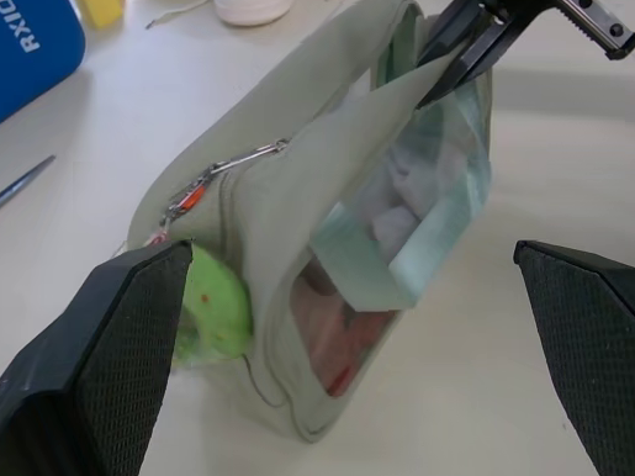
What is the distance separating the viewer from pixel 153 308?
8.0 centimetres

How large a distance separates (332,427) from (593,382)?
0.204m

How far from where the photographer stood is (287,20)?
0.580m

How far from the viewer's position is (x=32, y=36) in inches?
19.63

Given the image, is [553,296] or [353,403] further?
[353,403]

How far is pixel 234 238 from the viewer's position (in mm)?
191

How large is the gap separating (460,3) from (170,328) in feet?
0.724

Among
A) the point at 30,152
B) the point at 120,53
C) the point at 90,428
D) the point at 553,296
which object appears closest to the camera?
the point at 90,428

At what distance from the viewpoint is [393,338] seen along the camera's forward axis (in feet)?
0.956

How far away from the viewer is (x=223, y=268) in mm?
186

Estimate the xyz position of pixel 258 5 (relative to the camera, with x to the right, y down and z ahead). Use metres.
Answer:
(-0.069, -0.271, 0.555)

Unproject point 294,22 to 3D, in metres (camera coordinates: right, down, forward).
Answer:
(-0.028, -0.259, 0.574)

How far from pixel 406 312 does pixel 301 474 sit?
0.359 feet

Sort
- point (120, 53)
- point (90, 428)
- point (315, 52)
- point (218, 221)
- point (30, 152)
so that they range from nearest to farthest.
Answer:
point (90, 428)
point (218, 221)
point (315, 52)
point (30, 152)
point (120, 53)

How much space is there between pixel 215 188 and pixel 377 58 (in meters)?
0.107

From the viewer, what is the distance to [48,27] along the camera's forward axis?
1.669 ft

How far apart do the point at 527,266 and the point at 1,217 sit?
1.468ft

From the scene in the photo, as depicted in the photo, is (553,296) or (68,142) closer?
(553,296)

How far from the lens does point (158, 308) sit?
0.267 ft

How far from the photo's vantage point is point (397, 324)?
29.6 cm

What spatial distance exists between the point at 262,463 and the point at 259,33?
1.563 feet

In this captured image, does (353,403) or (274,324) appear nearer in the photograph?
(274,324)

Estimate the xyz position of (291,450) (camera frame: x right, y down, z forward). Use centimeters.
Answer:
(-1.4, 11.2, 25.7)
